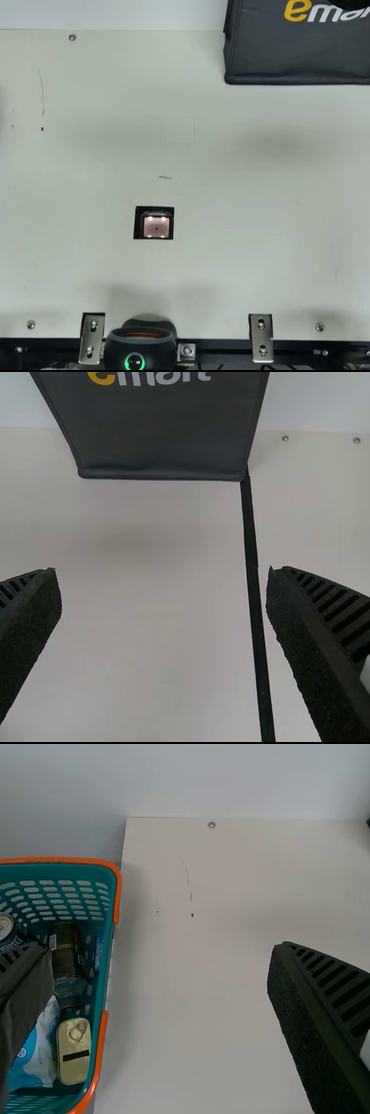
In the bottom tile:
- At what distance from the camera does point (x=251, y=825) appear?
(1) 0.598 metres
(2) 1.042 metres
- 1
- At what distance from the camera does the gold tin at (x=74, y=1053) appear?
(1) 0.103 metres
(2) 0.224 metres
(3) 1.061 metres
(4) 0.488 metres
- 4
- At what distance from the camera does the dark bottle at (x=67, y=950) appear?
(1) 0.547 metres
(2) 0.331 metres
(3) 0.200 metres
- 1
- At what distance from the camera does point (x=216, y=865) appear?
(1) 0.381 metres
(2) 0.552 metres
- 2
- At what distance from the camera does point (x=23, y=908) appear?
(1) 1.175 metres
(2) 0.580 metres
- 2
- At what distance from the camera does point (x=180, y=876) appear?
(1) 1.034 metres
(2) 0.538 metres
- 2
